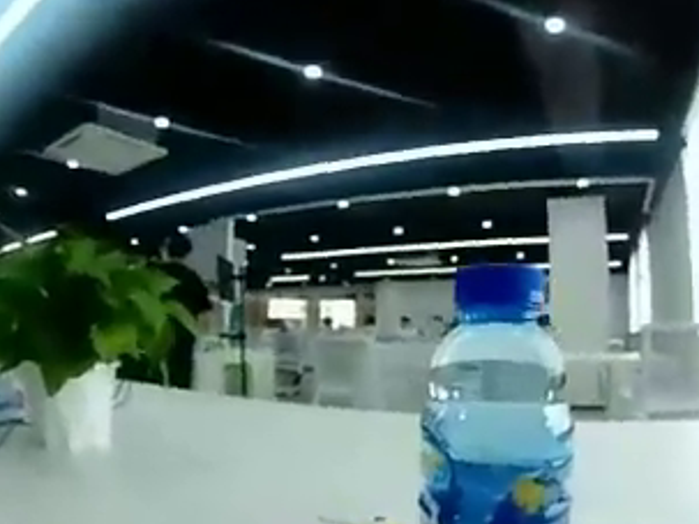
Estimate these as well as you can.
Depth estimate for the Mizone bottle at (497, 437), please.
around 0.174 meters

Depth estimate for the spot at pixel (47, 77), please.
around 2.989 meters

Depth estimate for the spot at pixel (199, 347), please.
around 3.795 meters

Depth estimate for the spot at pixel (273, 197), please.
around 5.005 meters

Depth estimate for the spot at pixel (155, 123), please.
around 3.746 meters

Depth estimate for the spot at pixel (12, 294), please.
around 0.509 meters

